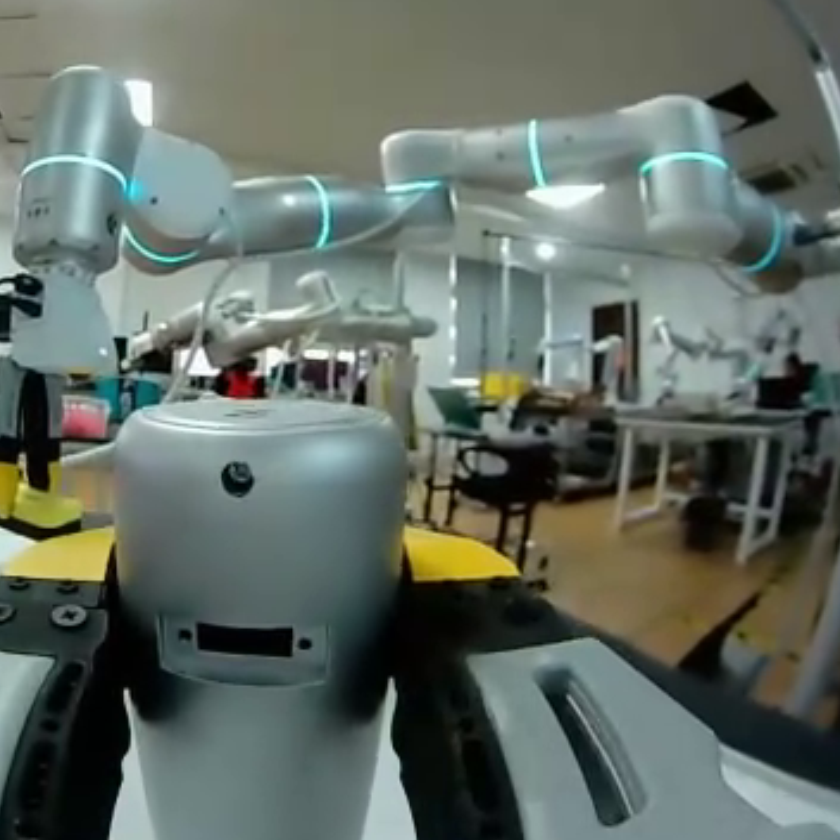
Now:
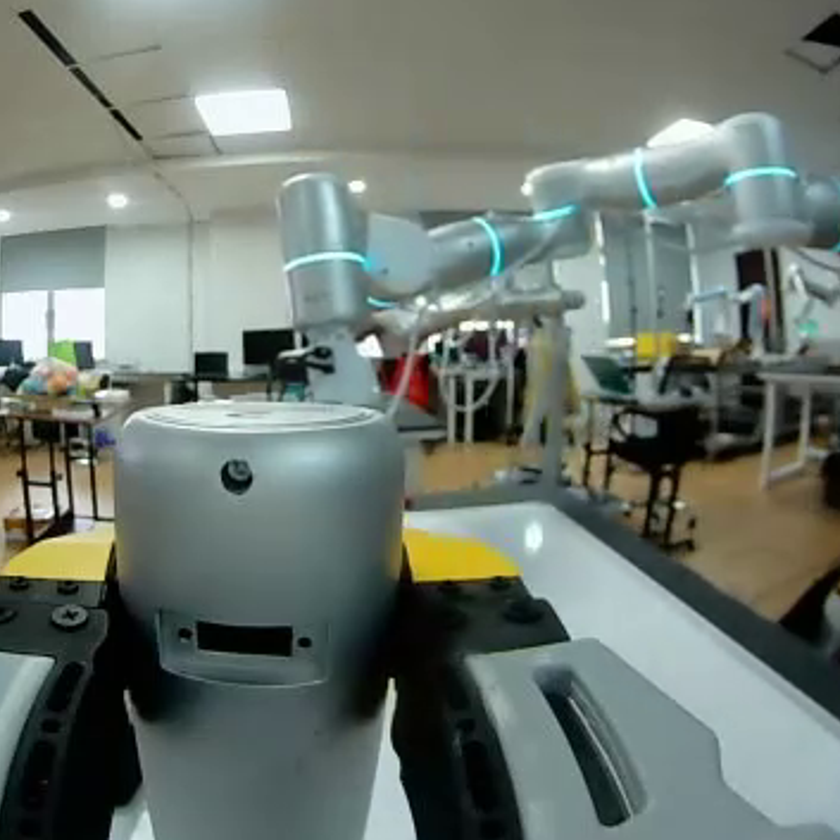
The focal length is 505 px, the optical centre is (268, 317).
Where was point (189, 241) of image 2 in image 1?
hidden
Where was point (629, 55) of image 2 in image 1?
[516, 96]
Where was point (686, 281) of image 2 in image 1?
[539, 328]
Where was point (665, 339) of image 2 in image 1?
[514, 380]
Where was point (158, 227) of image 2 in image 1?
[2, 217]
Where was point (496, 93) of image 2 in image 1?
[369, 118]
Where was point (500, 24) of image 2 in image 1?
[388, 45]
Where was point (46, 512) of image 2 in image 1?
out of view
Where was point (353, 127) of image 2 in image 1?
[216, 134]
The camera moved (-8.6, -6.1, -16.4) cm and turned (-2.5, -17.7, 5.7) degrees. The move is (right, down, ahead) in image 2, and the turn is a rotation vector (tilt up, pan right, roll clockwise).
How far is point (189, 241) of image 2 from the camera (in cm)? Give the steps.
In image 1: hidden, so can't triangulate
Depth ≈ 505.9 cm
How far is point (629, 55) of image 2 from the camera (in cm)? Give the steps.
In image 1: (516, 96)
Lens distortion: too large to triangulate
Depth ≈ 213.6 cm
